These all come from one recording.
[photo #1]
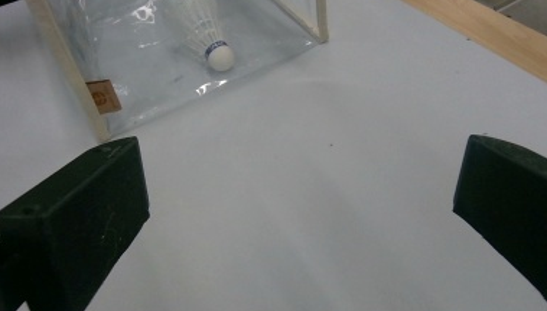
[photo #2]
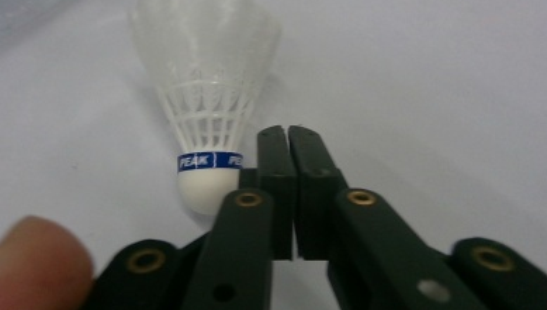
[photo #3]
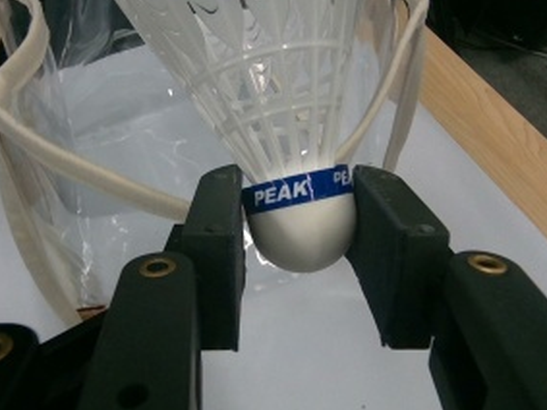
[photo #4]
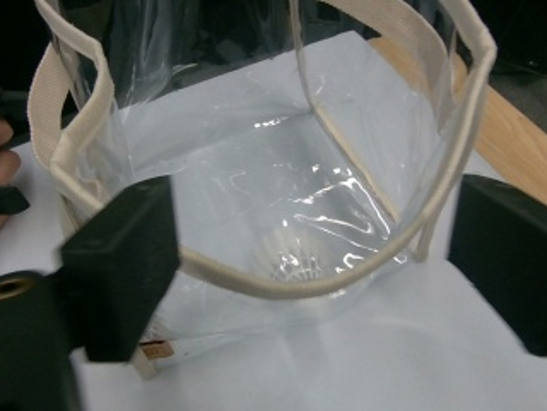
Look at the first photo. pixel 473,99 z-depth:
28.1 centimeters.
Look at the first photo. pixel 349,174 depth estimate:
24.8 centimeters.
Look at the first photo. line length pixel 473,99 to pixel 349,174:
14.3 centimeters.
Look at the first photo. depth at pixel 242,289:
20.7 centimeters.
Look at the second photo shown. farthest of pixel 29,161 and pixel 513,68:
Pixel 513,68.
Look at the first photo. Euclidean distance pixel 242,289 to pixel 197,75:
21.2 centimeters.
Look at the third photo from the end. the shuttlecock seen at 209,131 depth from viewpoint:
10.7 centimeters.
